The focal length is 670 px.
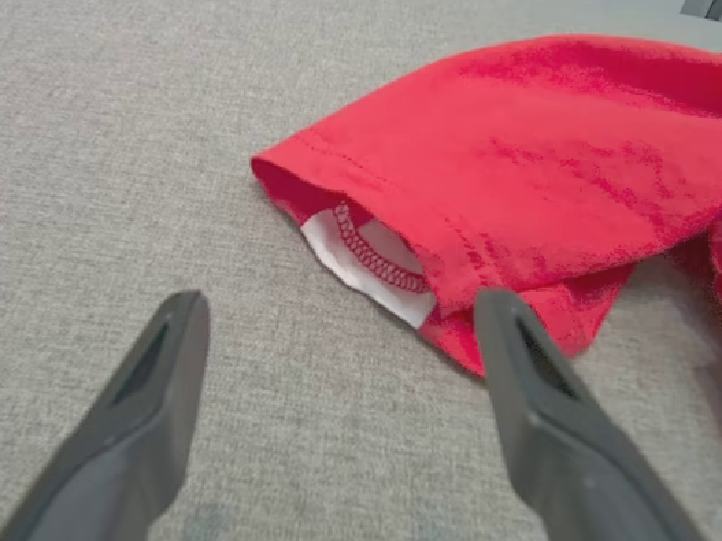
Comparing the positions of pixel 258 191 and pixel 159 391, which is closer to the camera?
pixel 159 391

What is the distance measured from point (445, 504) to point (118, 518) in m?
0.09

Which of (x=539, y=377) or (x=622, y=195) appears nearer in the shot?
(x=539, y=377)

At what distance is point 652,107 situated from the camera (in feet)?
0.74

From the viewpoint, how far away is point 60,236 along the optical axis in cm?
18.6

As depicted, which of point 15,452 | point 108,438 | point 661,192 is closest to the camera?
point 108,438

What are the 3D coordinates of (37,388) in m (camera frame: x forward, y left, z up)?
(0.154, 0.074, -0.027)

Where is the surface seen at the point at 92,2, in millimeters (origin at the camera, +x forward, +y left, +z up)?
(293, 118, 119)

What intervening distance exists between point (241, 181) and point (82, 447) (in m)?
0.14

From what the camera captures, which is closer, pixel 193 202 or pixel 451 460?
pixel 451 460

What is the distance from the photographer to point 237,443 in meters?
0.15

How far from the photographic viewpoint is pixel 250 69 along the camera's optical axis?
260mm

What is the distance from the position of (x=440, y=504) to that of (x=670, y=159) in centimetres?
11.3

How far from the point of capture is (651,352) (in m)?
0.18

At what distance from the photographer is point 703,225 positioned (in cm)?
18.1

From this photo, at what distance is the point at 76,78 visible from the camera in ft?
0.80

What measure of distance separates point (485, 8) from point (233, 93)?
0.17 meters

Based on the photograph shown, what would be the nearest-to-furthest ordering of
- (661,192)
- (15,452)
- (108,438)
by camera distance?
(108,438), (15,452), (661,192)

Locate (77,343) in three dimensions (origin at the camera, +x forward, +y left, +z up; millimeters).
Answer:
(163, 69, -17)

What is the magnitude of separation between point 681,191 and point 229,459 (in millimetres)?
136

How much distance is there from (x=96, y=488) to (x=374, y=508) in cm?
8.5

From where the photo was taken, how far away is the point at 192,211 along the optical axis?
0.20 meters

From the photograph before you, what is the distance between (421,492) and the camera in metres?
0.15
